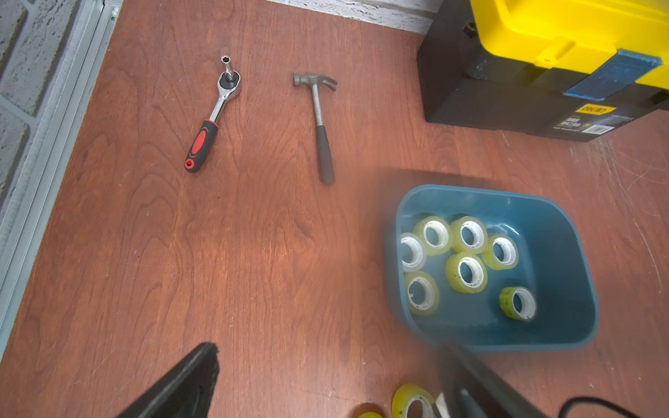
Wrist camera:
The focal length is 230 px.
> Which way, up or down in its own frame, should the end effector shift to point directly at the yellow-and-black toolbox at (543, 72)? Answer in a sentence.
You'd move up.
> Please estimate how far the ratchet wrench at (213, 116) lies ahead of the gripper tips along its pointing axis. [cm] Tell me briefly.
About 26.8 cm along the axis.
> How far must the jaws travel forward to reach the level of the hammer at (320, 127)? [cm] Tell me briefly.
Approximately 28.8 cm.
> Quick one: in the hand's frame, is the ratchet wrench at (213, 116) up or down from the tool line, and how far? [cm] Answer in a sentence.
It's 5.6 cm up.
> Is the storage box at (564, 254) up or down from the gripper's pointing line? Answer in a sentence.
Go down.
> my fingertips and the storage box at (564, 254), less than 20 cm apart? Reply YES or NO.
NO
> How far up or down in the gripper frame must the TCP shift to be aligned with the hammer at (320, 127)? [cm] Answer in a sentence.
Go 4.1 cm up.
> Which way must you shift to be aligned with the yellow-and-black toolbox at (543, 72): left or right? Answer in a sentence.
The answer is right.
